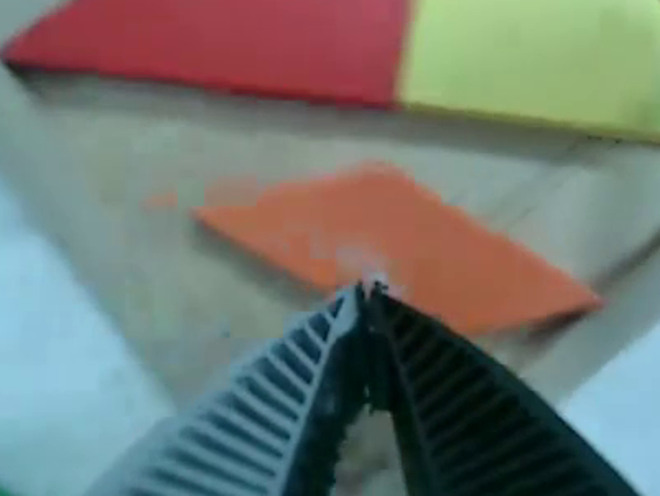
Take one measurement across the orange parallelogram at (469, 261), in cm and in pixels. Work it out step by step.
Real size ≈ 6.7 cm
Endpoints: (250, 199), (596, 298)
Size in the image = √((596 − 250)² + (298 − 199)²) = 360 px
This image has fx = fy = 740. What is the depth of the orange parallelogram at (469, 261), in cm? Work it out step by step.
Depth = focal length × real size ÷ size in the image = 740 × 6.7 ÷ 360 = 13.8 cm
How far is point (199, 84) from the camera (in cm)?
13.2
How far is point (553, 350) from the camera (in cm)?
13.8
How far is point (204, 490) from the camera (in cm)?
8.4
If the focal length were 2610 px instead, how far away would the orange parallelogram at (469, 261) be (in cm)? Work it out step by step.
Depth = focal length × real size ÷ size in the image = 2610 × 6.7 ÷ 360 = 48.6 cm
